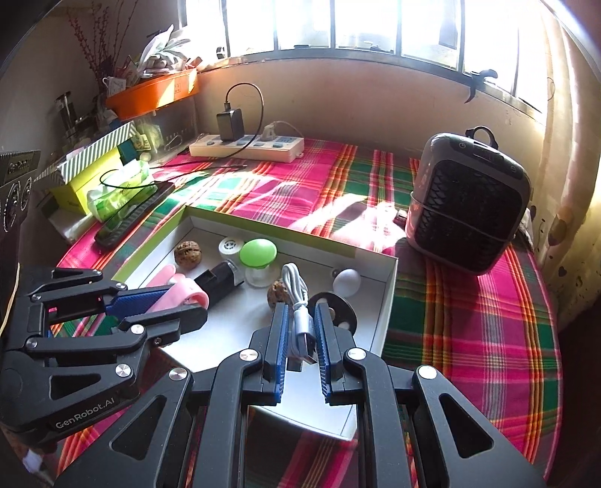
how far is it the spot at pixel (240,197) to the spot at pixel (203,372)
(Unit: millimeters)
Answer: 274 mm.
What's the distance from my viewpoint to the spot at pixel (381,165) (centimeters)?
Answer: 38.8 cm.
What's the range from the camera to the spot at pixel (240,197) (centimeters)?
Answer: 31.3 cm.
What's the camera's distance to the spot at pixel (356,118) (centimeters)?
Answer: 43.8 cm.
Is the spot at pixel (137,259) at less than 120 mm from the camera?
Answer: No.
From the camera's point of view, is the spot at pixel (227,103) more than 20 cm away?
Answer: Yes.
